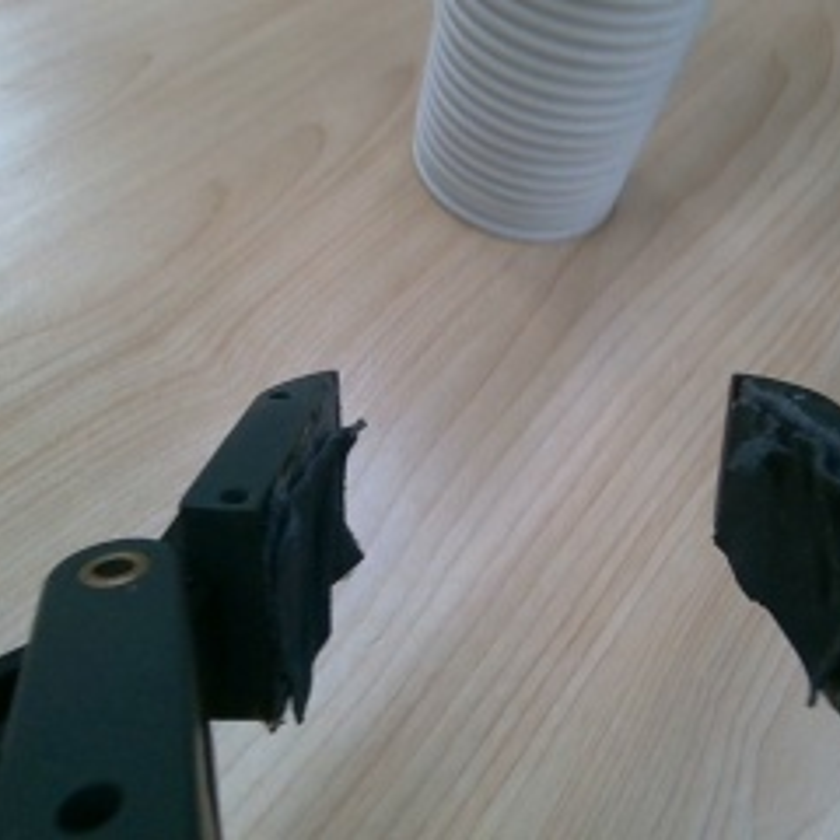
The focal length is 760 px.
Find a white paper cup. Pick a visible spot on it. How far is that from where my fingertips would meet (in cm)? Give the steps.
Where the fingertips would meet: at (526, 433), depth ≈ 11.2 cm
White paper cup: at (547, 78), depth ≈ 19.7 cm
Forward = object depth − fingertip depth = 19.7 − 11.2 = 8.5 cm
Right of the fingertips ≈ 1.3 cm
Down from the fingertips ≈ -9.1 cm
Straight-line distance = √(forward² + right² + down²) = √(8.5² + 1.3² + (-9.1)²) = 12.5 cm
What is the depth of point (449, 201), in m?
0.243
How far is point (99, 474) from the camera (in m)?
0.184
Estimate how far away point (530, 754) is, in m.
0.168
